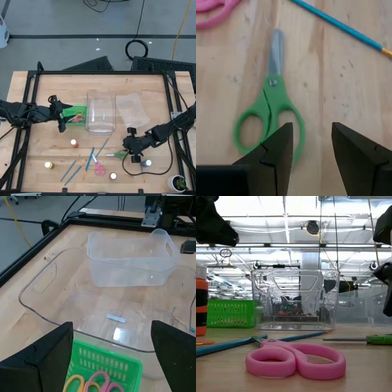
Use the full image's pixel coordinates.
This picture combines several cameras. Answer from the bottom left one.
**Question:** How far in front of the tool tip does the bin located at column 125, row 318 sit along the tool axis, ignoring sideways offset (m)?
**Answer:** Estimated 0.220 m.

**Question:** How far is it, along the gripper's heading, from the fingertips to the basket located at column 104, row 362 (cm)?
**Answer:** 10.8 cm or so.

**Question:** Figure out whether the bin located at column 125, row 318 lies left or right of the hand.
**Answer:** I'd say right.

